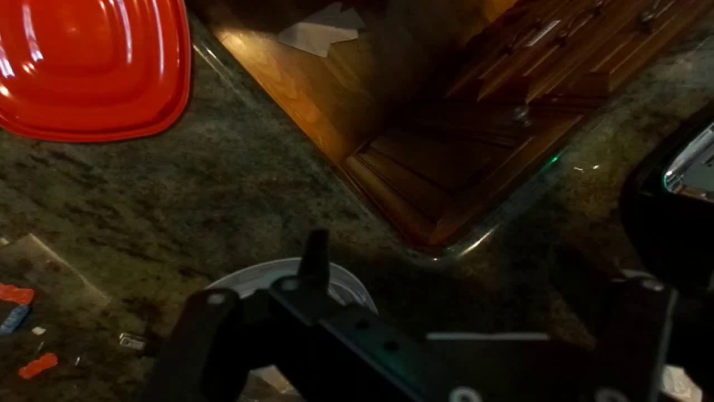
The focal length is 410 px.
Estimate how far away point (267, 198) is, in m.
0.362
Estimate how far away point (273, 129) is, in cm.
34.8
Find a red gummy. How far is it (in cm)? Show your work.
Pixel: (48, 360)
Edges: (19, 375), (56, 356)
Apparent span = sqrt((56 - 19)**2 + (375 - 356)**2) = 42 px
Real span ~ 3.5 cm
Depth = focal length * real span / apparent span = 410 * 3.5 / 42 = 34.2 cm
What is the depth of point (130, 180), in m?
0.337
